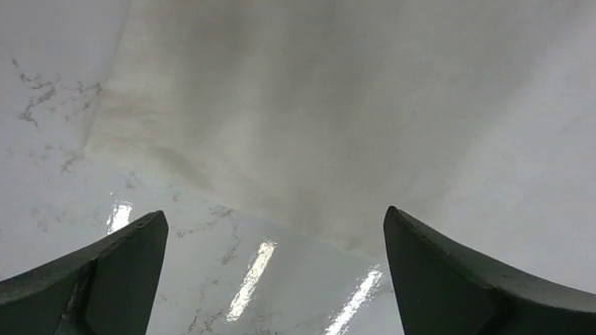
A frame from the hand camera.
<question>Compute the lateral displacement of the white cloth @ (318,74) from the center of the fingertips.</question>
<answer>Looks like 2.0 cm to the right.</answer>
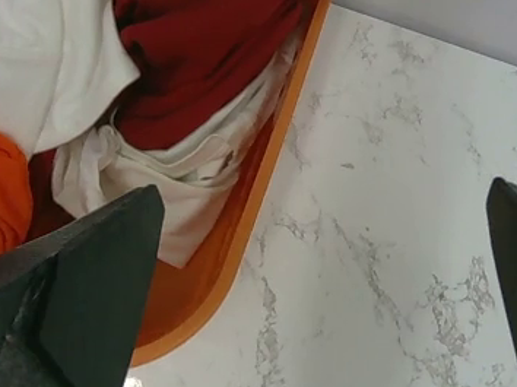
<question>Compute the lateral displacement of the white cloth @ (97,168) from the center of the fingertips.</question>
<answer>Looks like 15.2 cm to the left.</answer>
